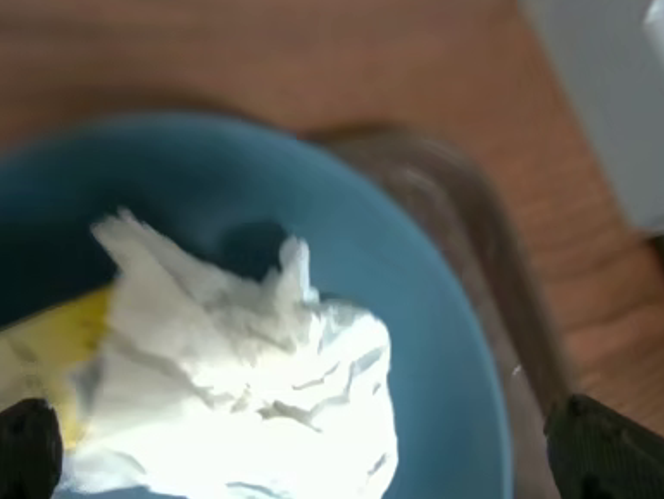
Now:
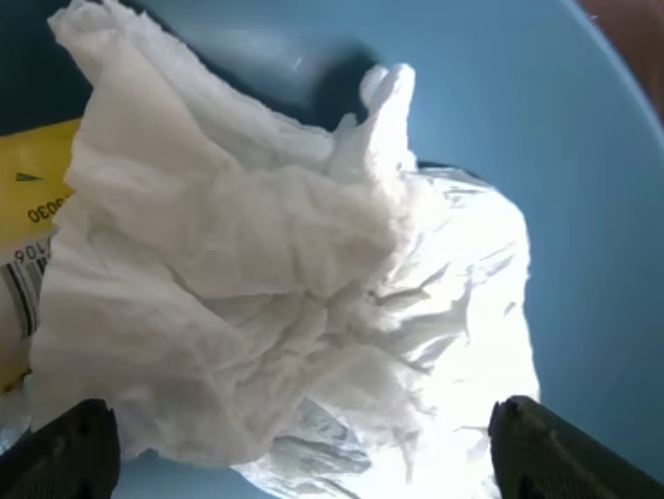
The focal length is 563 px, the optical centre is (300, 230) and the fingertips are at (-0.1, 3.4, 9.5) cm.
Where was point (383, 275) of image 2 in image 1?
[296, 370]
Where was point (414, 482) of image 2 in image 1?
out of view
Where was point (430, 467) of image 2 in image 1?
out of view
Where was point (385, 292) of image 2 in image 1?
[299, 382]
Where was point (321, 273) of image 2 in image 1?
[254, 370]
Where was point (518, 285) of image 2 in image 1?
[383, 374]
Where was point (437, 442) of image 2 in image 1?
[335, 482]
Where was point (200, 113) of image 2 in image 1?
[180, 278]
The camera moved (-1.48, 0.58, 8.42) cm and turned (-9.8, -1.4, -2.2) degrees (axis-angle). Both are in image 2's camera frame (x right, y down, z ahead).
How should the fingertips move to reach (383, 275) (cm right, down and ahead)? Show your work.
In image 1: (296, 370)
Lens distortion: small
Corrected for the turn = (296, 370) rotated by (9.8, 1.4, 2.2) degrees = (306, 271)
Parallax in x = 306 - 383 = -77 px
Pixels from centre = 306 - 300 = 6 px
Depth = (focal length * move right - pixels from centre * move ahead) / parallax = (563 * (-1.48) - 6 * 8.42) / (-77) = (-833.24 - 50.52) / (-77) = -883.76 / (-77) = 11.5 cm
Right of the camera = (x - centre x) * depth / focal length = (383 - 300) * 11.5 / 563 = 1.7 cm
Down from the camera = (y - centre y) * depth / focal length = (275 - 230) * 11.5 / 563 = 0.9 cm
Offset = (right, down, depth) - fingertips = (1.7, 0.9, 11.5) - (-0.1, 3.4, 9.5) = (1.8, -2.5, 2.0) cm
Would closing now pinch that exact spot? no
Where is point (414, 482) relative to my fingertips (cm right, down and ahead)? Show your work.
In image 1: out of view, so can't triangulate
Estimated depth ≈ 11.9 cm
Right of the camera = (x - centre x) * depth / focal length = (414 - 300) * 11.9 / 563 = 2.4 cm
Down from the camera = (y - centre y) * depth / focal length = (482 - 230) * 11.9 / 563 = 5.3 cm
Offset = (right, down, depth) - fingertips = (2.4, 5.3, 11.9) - (-0.1, 3.4, 9.5) = (2.5, 1.9, 2.4) cm
Would closing now pinch that exact spot? no
